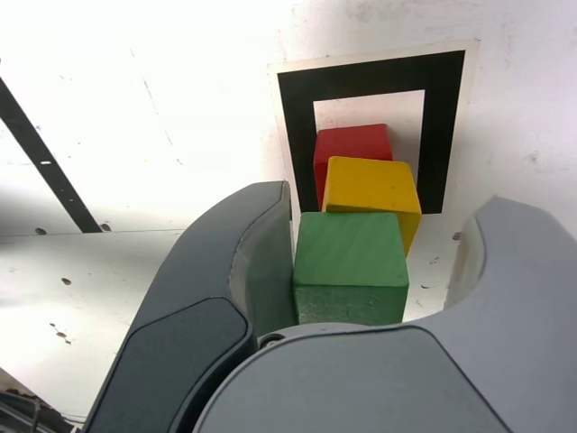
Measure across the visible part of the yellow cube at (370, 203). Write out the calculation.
Actual size ≈ 4.0 cm
Edges: (324, 197), (420, 210)
Size in the image = √((420 − 324)² + (210 − 197)²) = 97 px
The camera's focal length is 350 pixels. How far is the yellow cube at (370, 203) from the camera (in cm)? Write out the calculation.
Depth = focal length × actual size ÷ size in the image = 350 × 4.0 ÷ 97 = 14.4 cm
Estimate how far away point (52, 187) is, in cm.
26.6
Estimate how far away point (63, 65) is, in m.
0.204
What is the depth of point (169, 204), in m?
0.263
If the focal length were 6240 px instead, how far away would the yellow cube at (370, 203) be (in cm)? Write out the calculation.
Depth = focal length × actual size ÷ size in the image = 6240 × 4.0 ÷ 97 = 257.3 cm
